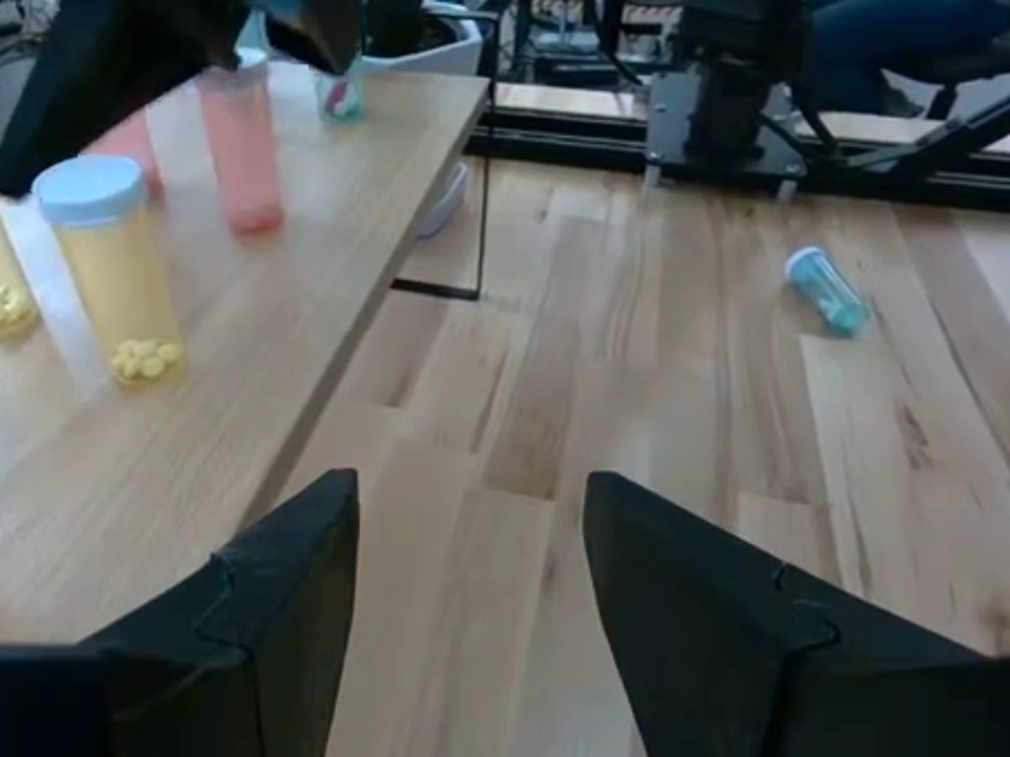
<question>Check whether the width of the white-capped translucent orange bottle @ x=92, y=196 is under 4.1 cm.</question>
<answer>yes</answer>
<question>Can I get the width of the pink bottle @ x=234, y=98? No need to be exact.</question>
<answer>approx. 2 cm</answer>
<question>How long is the pink bottle @ x=234, y=98 in actual size? No need to be exact.</question>
<answer>approx. 6 cm</answer>
<question>I want to know how far the pink bottle @ x=234, y=98 is from the camera. No need to be exact.</question>
<answer>approx. 24 cm</answer>
<question>Give the 3D distance separating the pink bottle @ x=234, y=98 and the white-capped translucent orange bottle @ x=92, y=196. No need to be exact.</question>
<answer>approx. 9 cm</answer>
